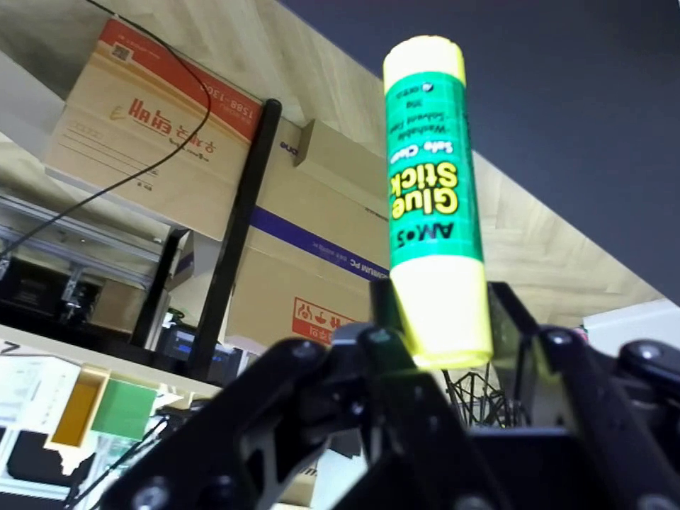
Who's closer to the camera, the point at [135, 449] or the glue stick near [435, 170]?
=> the glue stick near [435, 170]
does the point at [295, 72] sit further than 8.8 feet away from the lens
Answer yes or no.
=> no
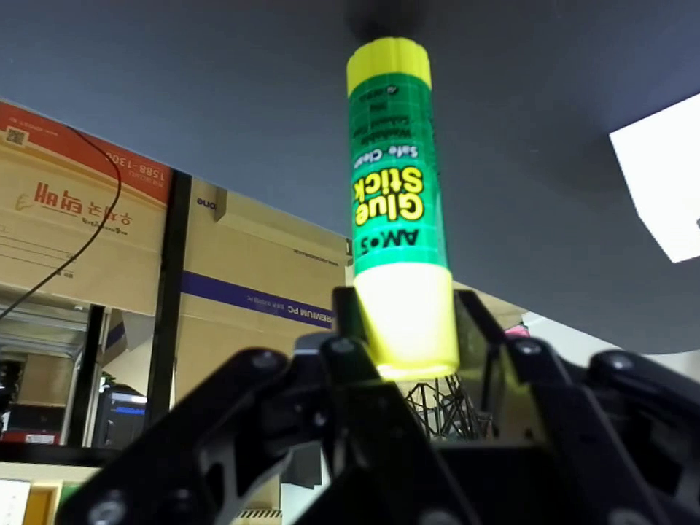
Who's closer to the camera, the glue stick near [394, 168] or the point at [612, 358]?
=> the point at [612, 358]
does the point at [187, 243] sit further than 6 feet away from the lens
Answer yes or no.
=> no
